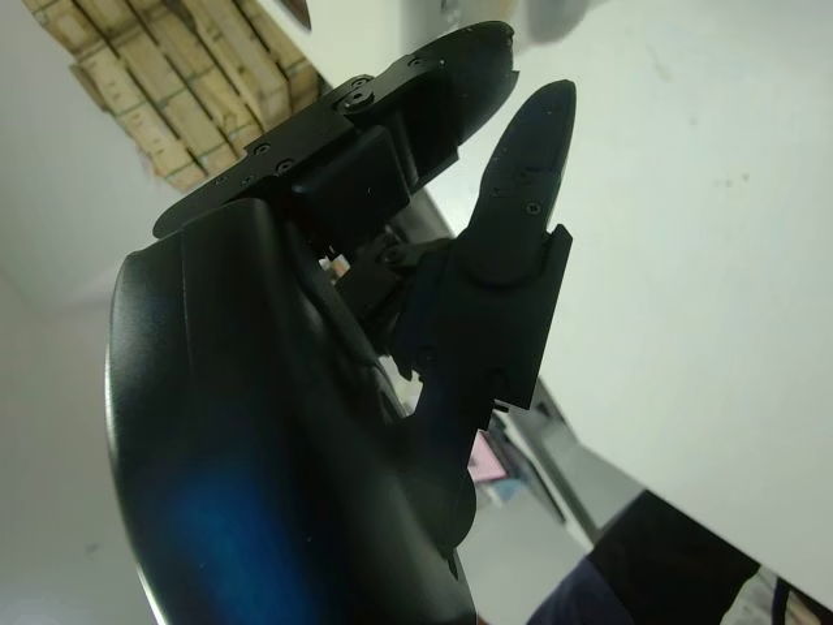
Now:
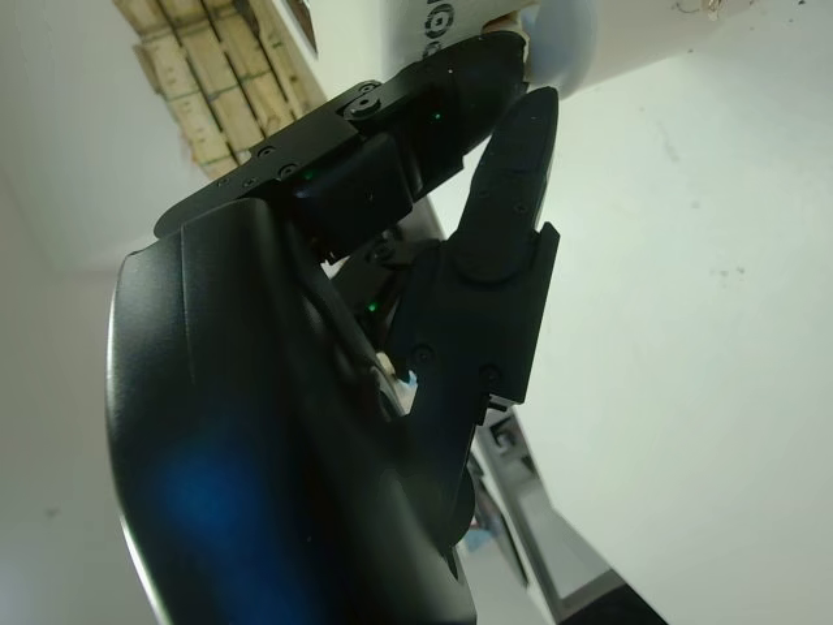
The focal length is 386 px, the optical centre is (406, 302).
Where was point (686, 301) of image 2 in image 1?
[694, 218]
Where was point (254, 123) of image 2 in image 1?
[210, 123]
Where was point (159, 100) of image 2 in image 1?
[107, 118]
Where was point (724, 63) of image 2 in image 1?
out of view
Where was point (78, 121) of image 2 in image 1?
[30, 155]
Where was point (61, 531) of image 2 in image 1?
[107, 562]
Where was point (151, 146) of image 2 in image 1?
[110, 167]
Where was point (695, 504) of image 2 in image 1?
[723, 411]
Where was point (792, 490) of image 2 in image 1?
[817, 378]
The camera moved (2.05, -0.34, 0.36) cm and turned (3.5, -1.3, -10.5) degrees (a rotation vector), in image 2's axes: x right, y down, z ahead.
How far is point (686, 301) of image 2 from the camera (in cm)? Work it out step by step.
Match in image 1: (694, 218)
Lens distortion: small
Without the rotation = (694, 218) rotated by (-3.5, 1.3, 10.5) degrees = (714, 296)
Parallax in x = 714 - 686 = 28 px
Pixels from centre = 714 - 406 = 308 px
Depth = (focal length × move right - pixels from centre × move ahead) / parallax = (386 × 2.05 - 308 × 0.36) / 28 = (791.3 - 110.88) / 28 = 680.42 / 28 = 24.3 cm
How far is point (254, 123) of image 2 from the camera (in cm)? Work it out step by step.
Match in image 1: (210, 123)
Lens distortion: small
Without the rotation = (210, 123) rotated by (-3.5, 1.3, 10.5) degrees = (258, 122)
Parallax in x = 258 - 254 = 4 px, too small to triangulate
Estimated depth ≈ 234.8 cm
